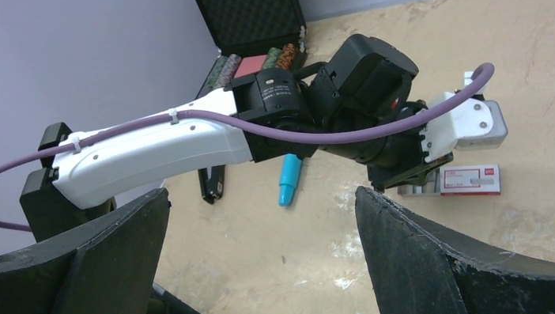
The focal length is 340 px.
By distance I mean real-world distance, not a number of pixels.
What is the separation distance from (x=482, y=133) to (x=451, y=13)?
0.41 metres

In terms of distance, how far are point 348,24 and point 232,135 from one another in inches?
22.77

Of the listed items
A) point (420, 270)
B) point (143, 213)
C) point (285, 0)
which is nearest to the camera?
point (420, 270)

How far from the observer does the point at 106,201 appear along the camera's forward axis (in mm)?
331

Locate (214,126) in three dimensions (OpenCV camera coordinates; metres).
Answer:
(-0.056, -0.027, 0.303)

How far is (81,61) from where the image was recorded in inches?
28.82

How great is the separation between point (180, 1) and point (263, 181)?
0.57 m

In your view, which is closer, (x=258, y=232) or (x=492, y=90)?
(x=492, y=90)

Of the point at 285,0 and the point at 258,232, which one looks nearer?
the point at 258,232

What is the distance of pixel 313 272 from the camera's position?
0.53 meters

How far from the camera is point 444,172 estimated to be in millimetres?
484

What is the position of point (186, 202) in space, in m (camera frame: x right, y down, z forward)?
(-0.209, 0.105, 0.783)

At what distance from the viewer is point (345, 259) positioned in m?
0.51

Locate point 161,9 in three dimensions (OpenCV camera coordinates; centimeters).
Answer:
(-29.8, -38.0, 86.2)

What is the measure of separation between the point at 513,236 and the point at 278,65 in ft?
1.76

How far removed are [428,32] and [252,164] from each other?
420 millimetres

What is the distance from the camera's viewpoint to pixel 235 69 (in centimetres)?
89.0

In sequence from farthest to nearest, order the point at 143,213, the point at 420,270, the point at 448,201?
the point at 448,201 > the point at 143,213 > the point at 420,270

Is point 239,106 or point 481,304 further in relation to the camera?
point 239,106

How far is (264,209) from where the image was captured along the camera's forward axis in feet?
2.12

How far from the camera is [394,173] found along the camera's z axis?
0.39m

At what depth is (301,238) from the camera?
57.1 cm

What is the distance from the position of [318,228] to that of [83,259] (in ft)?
1.66
